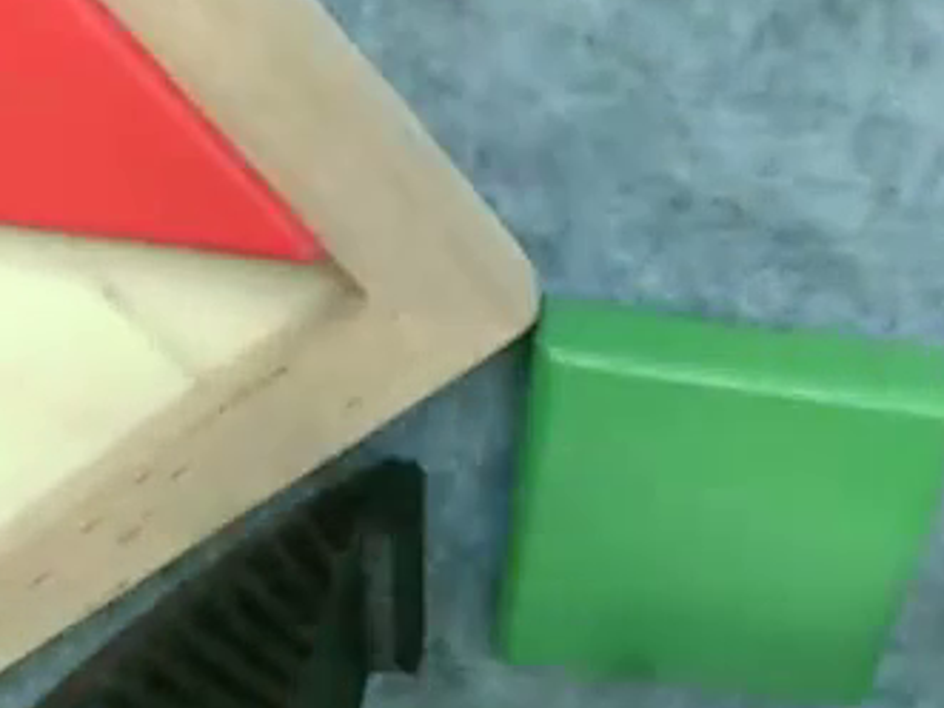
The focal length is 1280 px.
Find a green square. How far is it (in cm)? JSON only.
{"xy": [731, 486], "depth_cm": 10.9}
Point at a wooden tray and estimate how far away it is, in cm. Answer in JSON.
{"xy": [275, 104], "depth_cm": 9.6}
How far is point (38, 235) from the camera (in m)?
0.108
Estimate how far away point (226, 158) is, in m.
0.097
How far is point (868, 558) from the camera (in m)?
0.112
